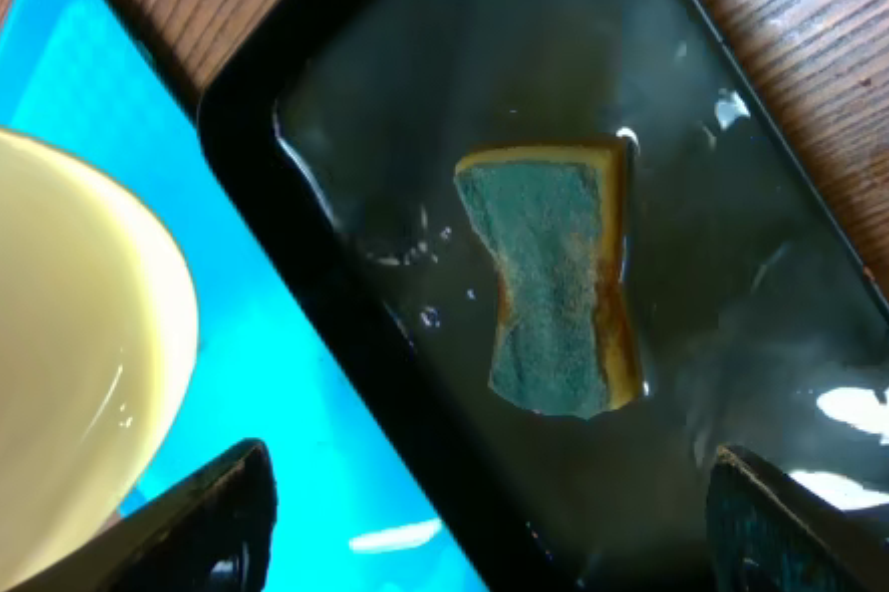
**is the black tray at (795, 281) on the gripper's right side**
yep

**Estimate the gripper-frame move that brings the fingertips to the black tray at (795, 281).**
right 9.6 cm, then down 2.6 cm, then forward 10.9 cm

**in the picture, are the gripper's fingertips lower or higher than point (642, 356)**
lower

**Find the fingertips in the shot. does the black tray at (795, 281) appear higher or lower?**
higher

